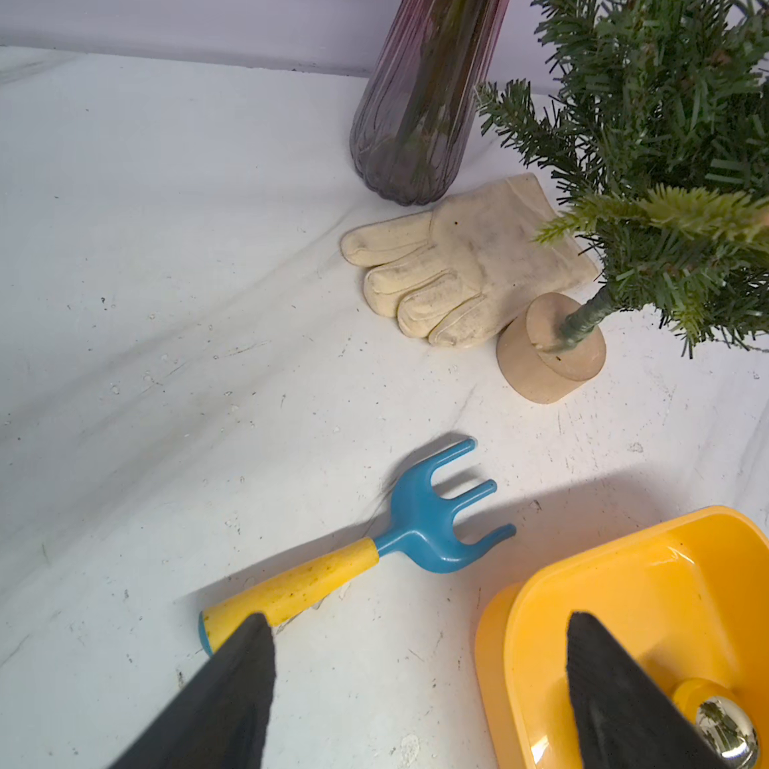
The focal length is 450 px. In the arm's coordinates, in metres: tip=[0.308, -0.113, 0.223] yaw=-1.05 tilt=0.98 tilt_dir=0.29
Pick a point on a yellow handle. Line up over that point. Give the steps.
Yellow handle: pixel (298, 588)
Where the gripper would land: (315, 634)
Offset right in the image ≈ -0.015 m
Offset up in the image ≈ 0.022 m
Image right, in the arm's axes = (cos(yaw), sin(yaw)) = (cos(-1.05), sin(-1.05)) = (0.498, -0.867)
Image up, in the arm's axes = (-sin(yaw), cos(yaw)) = (0.867, 0.498)
Move = offset right · image right + offset up · image up = -0.015 · (0.498, -0.867) + 0.022 · (0.867, 0.498) = (0.012, 0.024) m
Goal = tip + move = (0.308, -0.113) + (0.012, 0.024) = (0.320, -0.089) m
Distance to move = √(0.012² + 0.024²) = 0.027 m
Already lined up (within 0.02 m)? 0.027 ≥ 0.02, so no
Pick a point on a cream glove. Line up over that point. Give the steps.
Cream glove: pixel (461, 262)
Where the gripper would land: (315, 634)
Offset right in the image ≈ 0.096 m
Offset up in the image ≈ 0.279 m
Image right, in the arm's axes = (cos(yaw), sin(yaw)) = (cos(-1.05), sin(-1.05)) = (0.498, -0.867)
Image up, in the arm's axes = (-sin(yaw), cos(yaw)) = (0.867, 0.498)
Move = offset right · image right + offset up · image up = 0.096 · (0.498, -0.867) + 0.279 · (0.867, 0.498) = (0.290, 0.056) m
Goal = tip + move = (0.308, -0.113) + (0.290, 0.056) = (0.598, -0.057) m
Distance to move = √(0.290² + 0.056²) = 0.295 m
Already lined up (within 0.02 m)? 0.295 ≥ 0.02, so no
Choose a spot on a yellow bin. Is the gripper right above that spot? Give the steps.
Yellow bin: pixel (687, 588)
Where the gripper would land: (315, 634)
Offset right in the image ≈ 0.300 m
Offset up in the image ≈ 0.031 m
Image right, in the arm's axes = (cos(yaw), sin(yaw)) = (cos(-1.05), sin(-1.05)) = (0.498, -0.867)
Image up, in the arm's axes = (-sin(yaw), cos(yaw)) = (0.867, 0.498)
Move = offset right · image right + offset up · image up = 0.300 · (0.498, -0.867) + 0.031 · (0.867, 0.498) = (0.176, -0.245) m
Goal = tip + move = (0.308, -0.113) + (0.176, -0.245) = (0.484, -0.358) m
Distance to move = √(0.176² + (-0.245)²) = 0.302 m
Lined up (within 0.02 m)? 0.302 ≥ 0.02, so no
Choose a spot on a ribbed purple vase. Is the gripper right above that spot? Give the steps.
Ribbed purple vase: pixel (408, 137)
Where the gripper would land: (315, 634)
Offset right in the image ≈ 0.028 m
Offset up in the image ≈ 0.340 m
Image right, in the arm's axes = (cos(yaw), sin(yaw)) = (cos(-1.05), sin(-1.05)) = (0.498, -0.867)
Image up, in the arm's axes = (-sin(yaw), cos(yaw)) = (0.867, 0.498)
Move = offset right · image right + offset up · image up = 0.028 · (0.498, -0.867) + 0.340 · (0.867, 0.498) = (0.309, 0.145) m
Goal = tip + move = (0.308, -0.113) + (0.309, 0.145) = (0.617, 0.032) m
Distance to move = √(0.309² + 0.145²) = 0.341 m
Lined up (within 0.02 m)? 0.341 ≥ 0.02, so no
